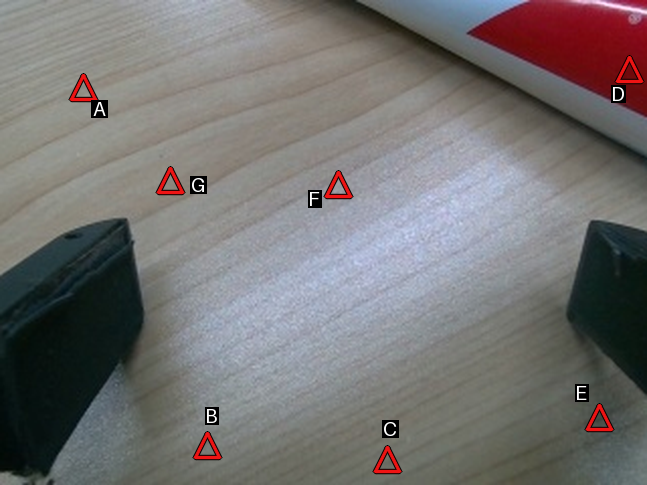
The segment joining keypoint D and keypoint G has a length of 11.0 centimeters.
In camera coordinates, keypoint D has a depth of 9.6 centimeters.
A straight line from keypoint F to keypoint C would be 6.3 centimeters long.
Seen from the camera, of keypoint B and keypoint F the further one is keypoint F.
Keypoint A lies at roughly 12.1 centimeters from the camera.
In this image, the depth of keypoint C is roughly 8.8 centimeters.
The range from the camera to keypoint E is 9.1 centimeters.
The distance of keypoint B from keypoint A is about 10.0 centimeters.
